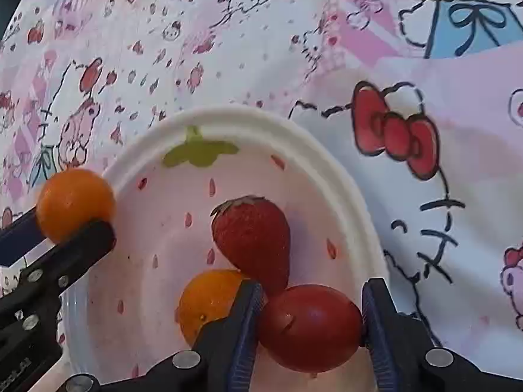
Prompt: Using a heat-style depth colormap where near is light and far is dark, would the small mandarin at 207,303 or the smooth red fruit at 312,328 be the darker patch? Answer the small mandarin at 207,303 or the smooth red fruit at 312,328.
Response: the small mandarin

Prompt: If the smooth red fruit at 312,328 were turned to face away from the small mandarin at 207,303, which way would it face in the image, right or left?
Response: right

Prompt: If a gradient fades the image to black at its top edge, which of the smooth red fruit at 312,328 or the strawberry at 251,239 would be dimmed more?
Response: the strawberry

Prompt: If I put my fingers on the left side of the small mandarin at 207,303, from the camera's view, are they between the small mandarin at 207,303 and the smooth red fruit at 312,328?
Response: no

